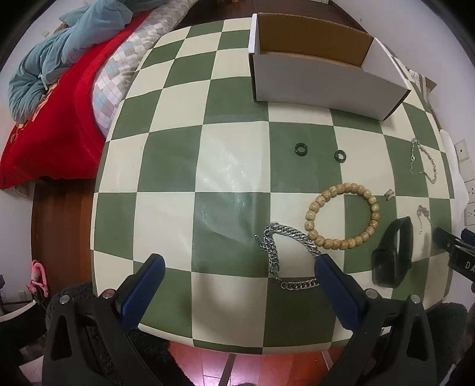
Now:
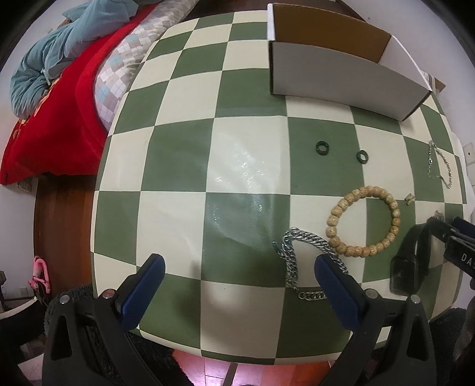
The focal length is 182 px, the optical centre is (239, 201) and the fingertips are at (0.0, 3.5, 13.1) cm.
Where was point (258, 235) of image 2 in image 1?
[241, 229]
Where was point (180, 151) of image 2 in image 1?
[172, 155]
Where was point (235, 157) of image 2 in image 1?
[220, 160]
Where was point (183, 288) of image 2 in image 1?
[175, 280]
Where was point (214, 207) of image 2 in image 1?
[202, 206]
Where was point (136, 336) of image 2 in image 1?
[134, 330]
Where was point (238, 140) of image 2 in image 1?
[224, 145]
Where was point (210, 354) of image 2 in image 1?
[202, 343]
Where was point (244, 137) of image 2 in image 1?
[229, 141]
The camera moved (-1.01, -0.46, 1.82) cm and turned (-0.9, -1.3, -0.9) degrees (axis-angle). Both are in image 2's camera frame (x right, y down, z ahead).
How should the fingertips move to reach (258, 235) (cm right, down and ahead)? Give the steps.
Same point in image 1: (241, 229)
Lens distortion: too large to triangulate
Depth by eye ≈ 15.1 cm
Right of the camera = (x - centre x) · depth / focal length = (258 - 239) · 15.1 / 182 = 1.6 cm
Down from the camera = (y - centre y) · depth / focal length = (235 - 201) · 15.1 / 182 = 2.8 cm
From the fingertips = (right, down, depth) - fingertips = (1.6, 2.8, 15.1) - (0.0, 3.5, 13.1) = (1.6, -0.7, 2.0) cm
Would the fingertips close on that exact spot? no
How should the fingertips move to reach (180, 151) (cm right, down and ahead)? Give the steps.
Same point in image 1: (172, 155)
Lens distortion: small
Corrected for the turn = (172, 155) rotated by (0.9, 1.3, 0.9) degrees = (177, 151)
Disparity in x = 177 - 180 = -3 px, too small to triangulate
Depth by eye ≈ 17.4 cm
Right of the camera ≈ -6.0 cm
Down from the camera ≈ -5.1 cm
From the fingertips = (right, down, depth) - fingertips = (-6.0, -5.1, 17.4) - (0.0, 3.5, 13.1) = (-6.0, -8.6, 4.3) cm
Would the fingertips close on that exact spot? no
